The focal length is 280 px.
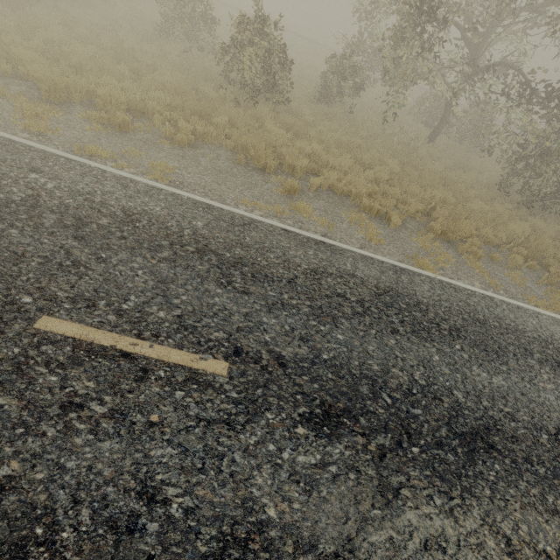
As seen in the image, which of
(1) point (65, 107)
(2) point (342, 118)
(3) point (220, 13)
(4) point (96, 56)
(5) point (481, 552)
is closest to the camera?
(5) point (481, 552)

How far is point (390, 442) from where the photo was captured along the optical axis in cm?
347

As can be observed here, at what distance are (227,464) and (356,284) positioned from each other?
376 cm

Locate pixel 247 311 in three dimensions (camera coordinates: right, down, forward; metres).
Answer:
(-0.49, 0.47, 4.20)

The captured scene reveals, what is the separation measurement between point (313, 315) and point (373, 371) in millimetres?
1203

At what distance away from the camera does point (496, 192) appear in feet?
42.9

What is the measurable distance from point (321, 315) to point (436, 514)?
2.71m

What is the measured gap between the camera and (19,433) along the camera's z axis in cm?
253

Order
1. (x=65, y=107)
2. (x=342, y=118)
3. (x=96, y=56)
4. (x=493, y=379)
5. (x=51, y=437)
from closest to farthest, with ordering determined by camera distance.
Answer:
(x=51, y=437) → (x=493, y=379) → (x=65, y=107) → (x=96, y=56) → (x=342, y=118)

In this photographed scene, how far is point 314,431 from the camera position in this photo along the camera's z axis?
130 inches

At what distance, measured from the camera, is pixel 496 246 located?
9.48m

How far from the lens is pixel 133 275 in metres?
4.03

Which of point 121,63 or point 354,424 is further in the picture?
point 121,63

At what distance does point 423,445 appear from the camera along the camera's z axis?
357cm

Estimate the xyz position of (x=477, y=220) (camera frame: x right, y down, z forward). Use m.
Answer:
(7.16, -2.17, 10.16)

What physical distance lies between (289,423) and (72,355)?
2542mm

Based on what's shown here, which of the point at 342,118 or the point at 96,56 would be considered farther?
the point at 342,118

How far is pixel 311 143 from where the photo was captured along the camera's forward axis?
34.9 feet

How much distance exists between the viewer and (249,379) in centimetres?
348

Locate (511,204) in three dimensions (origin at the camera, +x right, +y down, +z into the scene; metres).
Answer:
(10.60, -3.47, 12.83)

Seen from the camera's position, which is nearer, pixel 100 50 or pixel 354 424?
pixel 354 424

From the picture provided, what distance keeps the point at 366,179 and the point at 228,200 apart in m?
5.28

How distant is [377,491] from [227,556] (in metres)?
1.66
